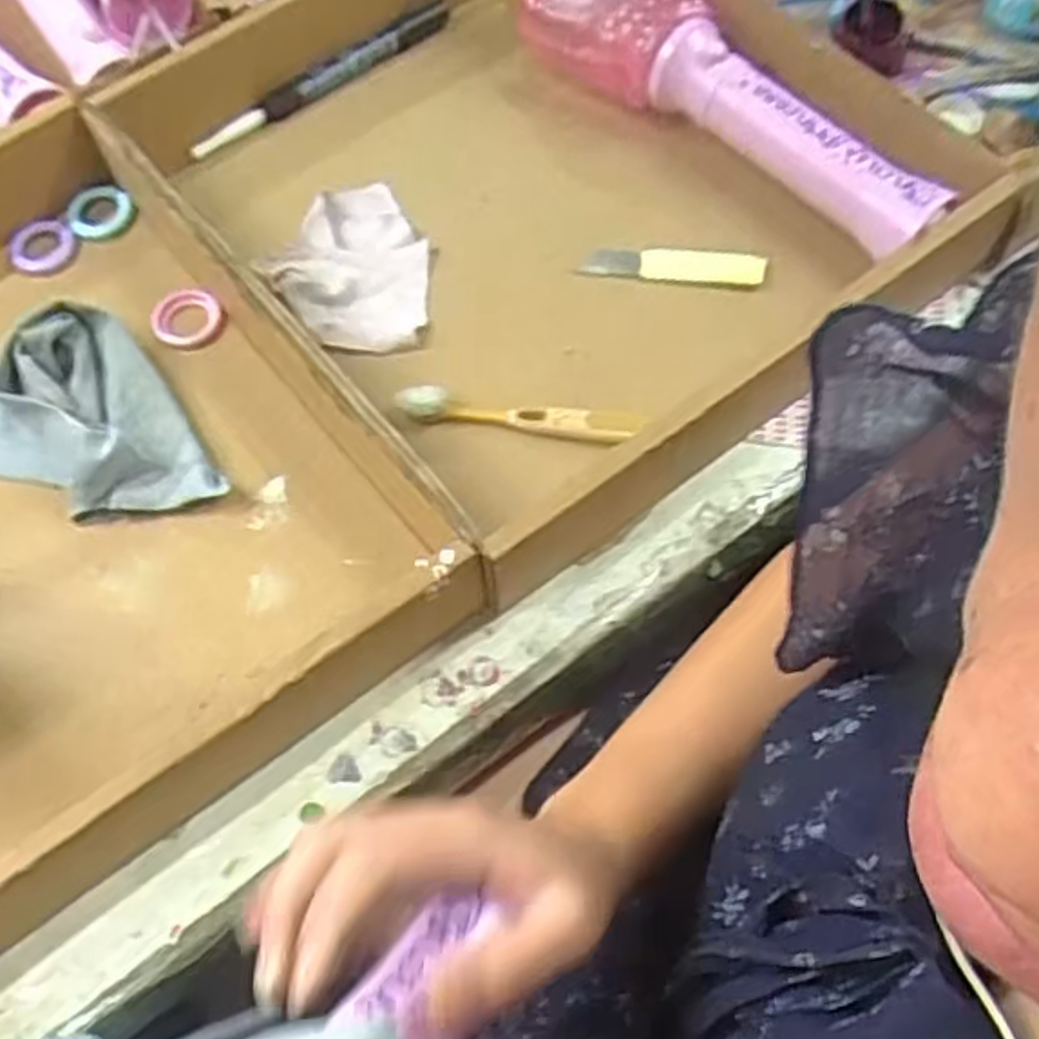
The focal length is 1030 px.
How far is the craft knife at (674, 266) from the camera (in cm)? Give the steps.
Edge pixels: (583, 261), (768, 273)
Physical size across the view ≈ 10.2 cm
Size in the image = sqrt((768 - 583)^2 + (273 - 261)^2) = 185 px
Distance = focal length * physical size / size in the image = 1030 * 10.2 / 185 = 56.8 cm
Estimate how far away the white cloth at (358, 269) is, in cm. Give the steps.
Edge pixels: (371, 183), (371, 356)
Physical size across the view ≈ 9.6 cm
Size in the image = 356 - 183 = 173 px
Distance = focal length * physical size / size in the image = 1030 * 9.6 / 173 = 57.2 cm
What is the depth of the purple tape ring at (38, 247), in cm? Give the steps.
Edge pixels: (6, 247), (79, 247)
Physical size across the view ≈ 4.3 cm
Size in the image = 79 - 6 = 73 px
Distance = focal length * physical size / size in the image = 1030 * 4.3 / 73 = 60.7 cm
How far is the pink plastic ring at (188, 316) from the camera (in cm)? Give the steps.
Edge pixels: (149, 319), (226, 319)
Physical size across the view ≈ 4.3 cm
Size in the image = 226 - 149 = 77 px
Distance = focal length * physical size / size in the image = 1030 * 4.3 / 77 = 57.5 cm
